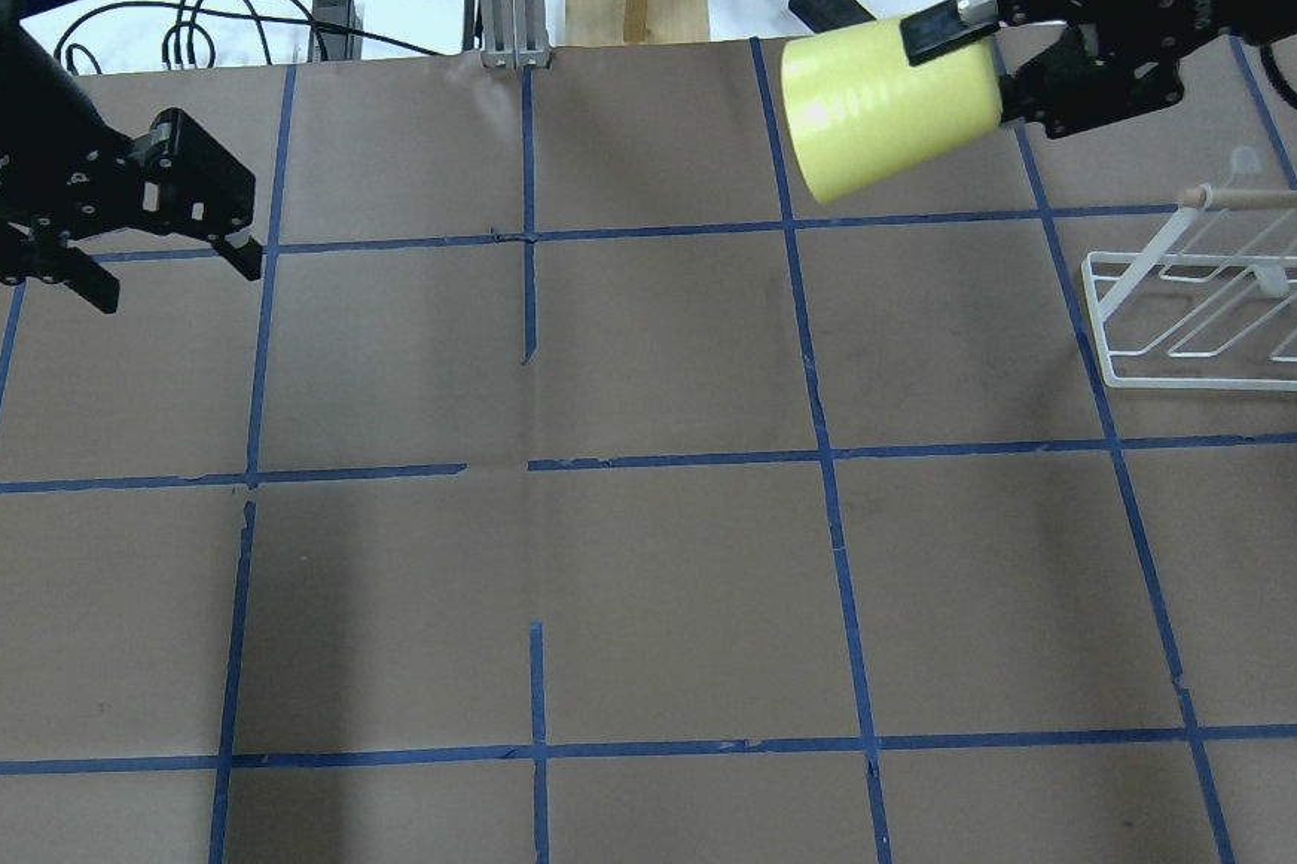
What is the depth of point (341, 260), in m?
0.985
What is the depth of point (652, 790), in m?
0.769
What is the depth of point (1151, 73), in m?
0.476
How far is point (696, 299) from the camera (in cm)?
94.3
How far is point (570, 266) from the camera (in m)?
0.962
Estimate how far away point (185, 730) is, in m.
0.805
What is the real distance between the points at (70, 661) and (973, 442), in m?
0.762
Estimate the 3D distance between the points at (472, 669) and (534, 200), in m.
0.460
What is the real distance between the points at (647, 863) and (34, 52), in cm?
62.7
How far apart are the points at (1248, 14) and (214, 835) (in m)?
0.771
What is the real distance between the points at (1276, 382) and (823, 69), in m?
0.652
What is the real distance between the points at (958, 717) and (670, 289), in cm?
43.6
